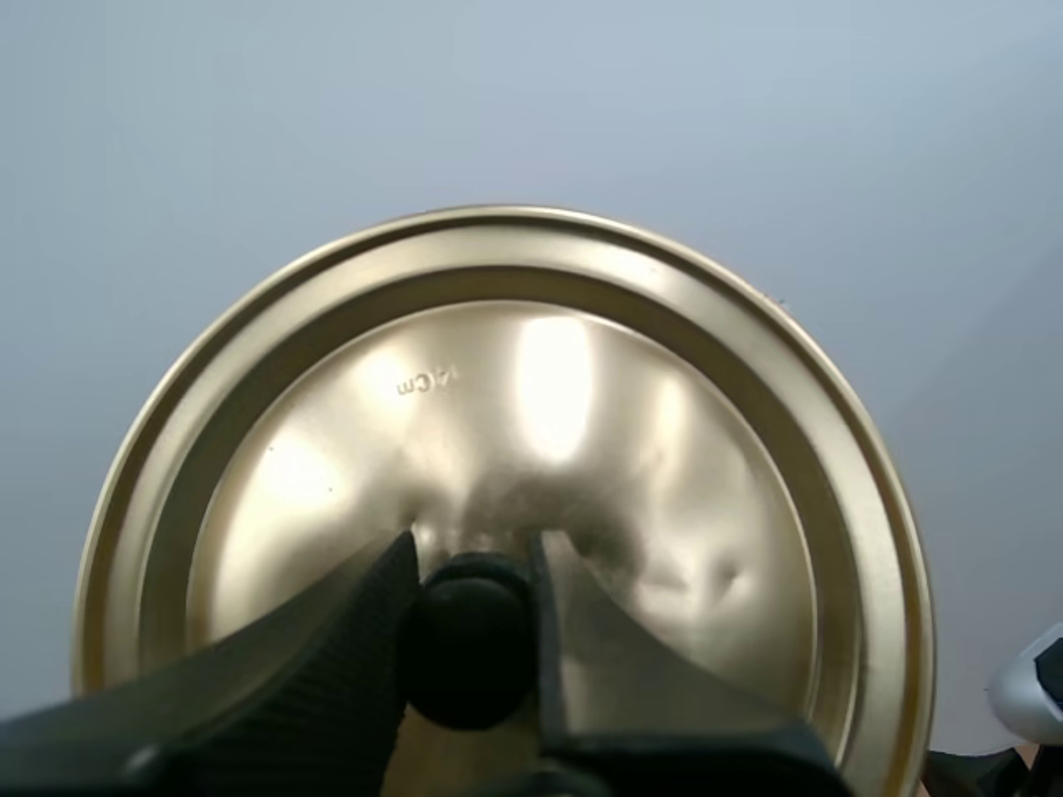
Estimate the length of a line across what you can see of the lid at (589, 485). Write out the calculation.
True size ≈ 16.6 cm
Edge pixels: (135, 425), (914, 529)
Size in pixels = sqrt((914 - 135)^2 + (529 - 425)^2) = 786 px
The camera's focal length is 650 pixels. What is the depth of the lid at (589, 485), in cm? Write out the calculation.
Depth = focal length * true size / size in pixels = 650 * 16.6 / 786 = 13.7 cm
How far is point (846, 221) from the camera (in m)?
0.460
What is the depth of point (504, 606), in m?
0.113
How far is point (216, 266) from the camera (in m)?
0.424
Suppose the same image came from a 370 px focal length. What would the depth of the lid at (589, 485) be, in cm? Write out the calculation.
Depth = focal length * true size / size in pixels = 370 * 16.6 / 786 = 7.8 cm
